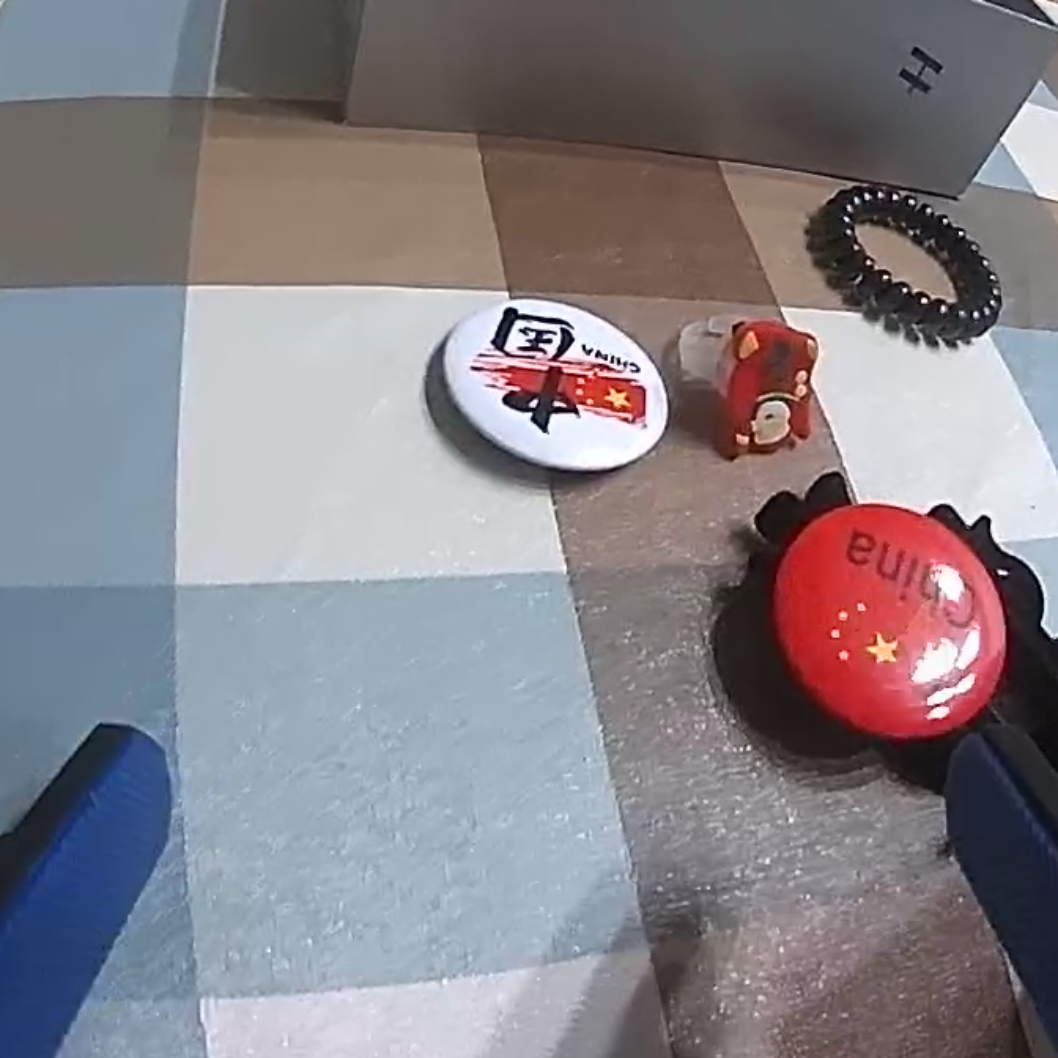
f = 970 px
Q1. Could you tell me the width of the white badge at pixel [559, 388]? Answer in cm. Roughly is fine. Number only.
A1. 4

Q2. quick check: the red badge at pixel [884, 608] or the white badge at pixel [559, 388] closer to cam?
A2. red badge

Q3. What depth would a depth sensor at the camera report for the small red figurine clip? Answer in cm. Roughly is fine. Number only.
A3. 18

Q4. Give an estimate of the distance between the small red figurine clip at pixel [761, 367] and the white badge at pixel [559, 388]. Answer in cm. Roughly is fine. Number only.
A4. 4

